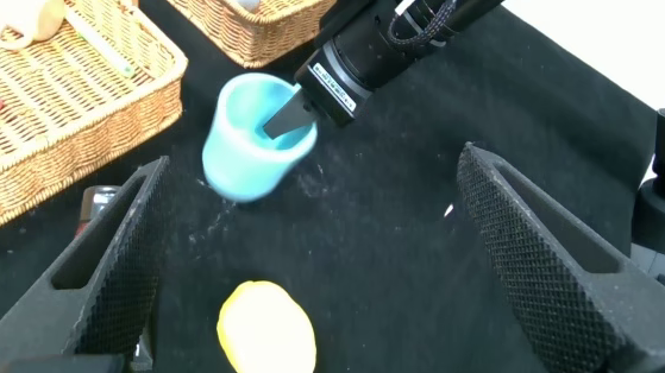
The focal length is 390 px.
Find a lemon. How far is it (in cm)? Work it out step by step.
Pixel: (267, 333)
Endpoints: (217, 333), (314, 333)
Size in pixels = 314 - 217 = 97 px
Actual size ~ 6.7 cm
Distance = focal length * actual size / size in pixels = 390 * 6.7 / 97 = 26.9 cm
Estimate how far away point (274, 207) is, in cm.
36.7
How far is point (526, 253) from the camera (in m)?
0.091
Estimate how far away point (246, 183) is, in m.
0.313
